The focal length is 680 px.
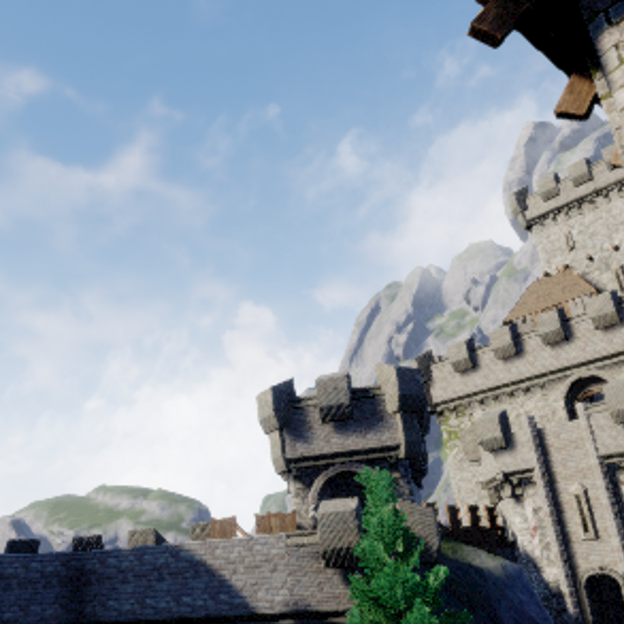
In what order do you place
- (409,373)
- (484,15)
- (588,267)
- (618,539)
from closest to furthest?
(484,15), (409,373), (618,539), (588,267)

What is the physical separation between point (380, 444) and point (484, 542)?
7099 mm

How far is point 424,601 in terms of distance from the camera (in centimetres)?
1833

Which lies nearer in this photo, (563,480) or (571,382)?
(563,480)

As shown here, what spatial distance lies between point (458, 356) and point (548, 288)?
13911mm

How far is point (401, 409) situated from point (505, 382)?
1863 cm

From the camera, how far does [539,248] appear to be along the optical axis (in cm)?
5952

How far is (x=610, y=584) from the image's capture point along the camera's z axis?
1535 inches

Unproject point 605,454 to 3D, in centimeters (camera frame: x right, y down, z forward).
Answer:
(1400, 717, 3630)

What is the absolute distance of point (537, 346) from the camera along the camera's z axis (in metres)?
44.3

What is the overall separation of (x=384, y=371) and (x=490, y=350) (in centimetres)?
1881

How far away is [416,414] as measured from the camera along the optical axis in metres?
28.9

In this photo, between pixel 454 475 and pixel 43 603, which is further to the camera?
pixel 454 475

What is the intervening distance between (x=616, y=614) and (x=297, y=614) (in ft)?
76.2

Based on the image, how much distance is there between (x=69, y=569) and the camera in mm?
24494

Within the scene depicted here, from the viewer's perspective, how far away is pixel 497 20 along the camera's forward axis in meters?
6.25

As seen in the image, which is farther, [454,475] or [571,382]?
[454,475]

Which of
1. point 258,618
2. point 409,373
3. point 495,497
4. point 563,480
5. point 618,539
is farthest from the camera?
point 495,497

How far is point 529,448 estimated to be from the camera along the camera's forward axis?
128 ft

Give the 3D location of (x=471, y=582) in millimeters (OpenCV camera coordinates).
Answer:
(5391, 9660, 25129)

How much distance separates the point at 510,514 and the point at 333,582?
19937mm

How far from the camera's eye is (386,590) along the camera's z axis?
17.8m

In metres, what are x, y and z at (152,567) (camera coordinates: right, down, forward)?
(-6.00, 9.48, 24.20)
